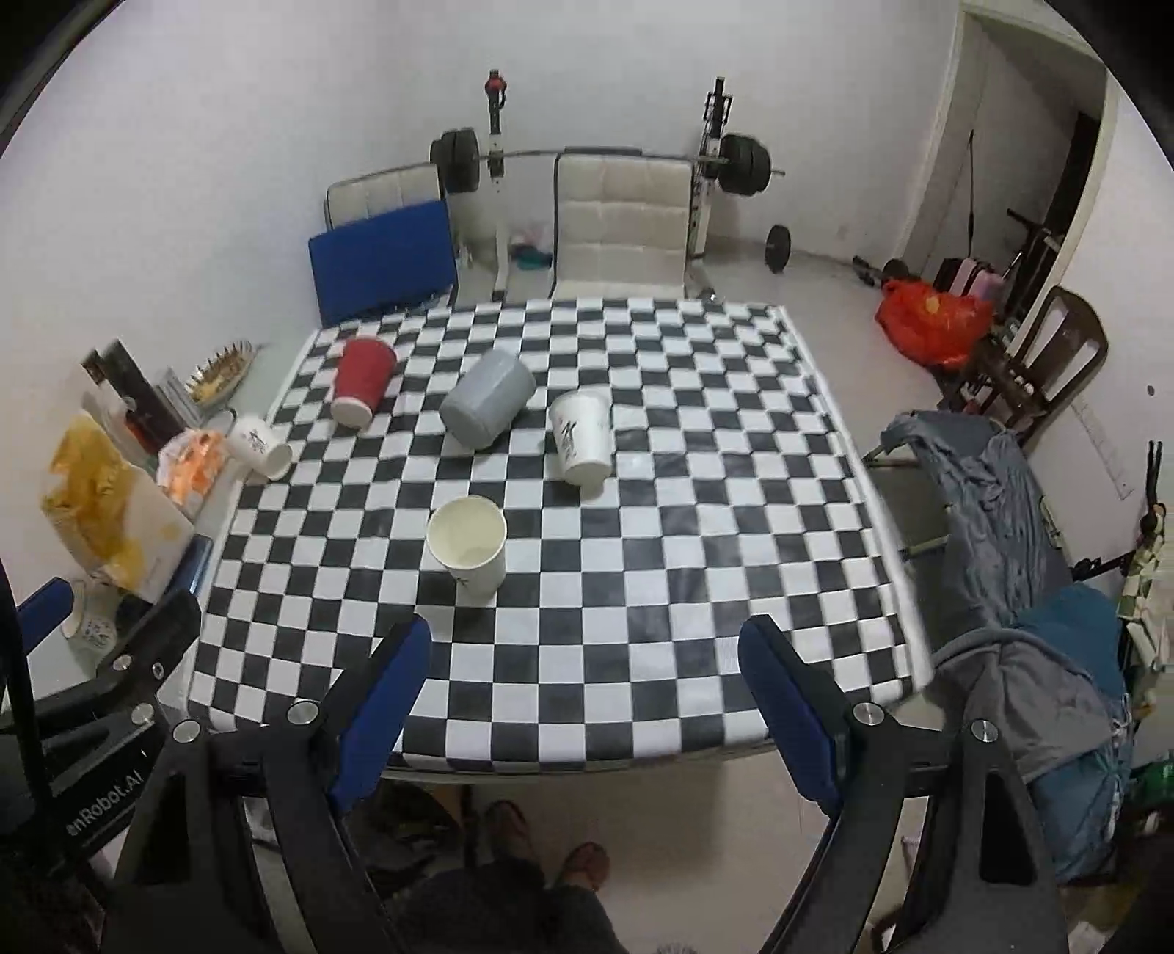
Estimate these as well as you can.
Need depth of the grey cup seen at (495, 389) from the camera.
Answer:
51.5 centimeters
What's the camera's distance to the red cup seen at (368, 362)?
Answer:
55.7 centimeters
Work out how long the grey cup seen at (495, 389) is.
Answer:
12.1 centimeters
